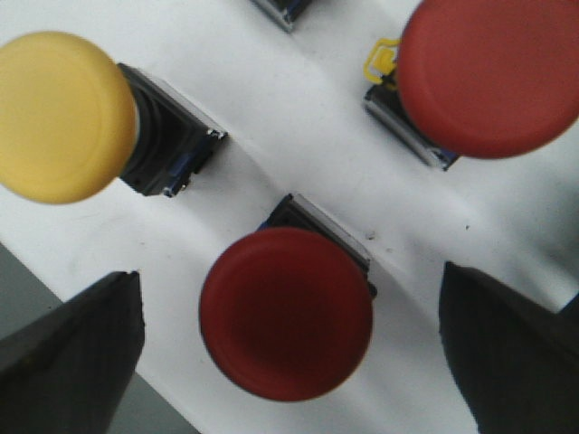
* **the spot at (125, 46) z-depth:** 17.1 centimeters
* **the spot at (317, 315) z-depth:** 9.3 centimeters
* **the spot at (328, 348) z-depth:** 9.3 centimeters
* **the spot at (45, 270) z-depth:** 18.2 centimeters
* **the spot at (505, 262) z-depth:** 16.1 centimeters
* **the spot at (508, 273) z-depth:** 16.1 centimeters
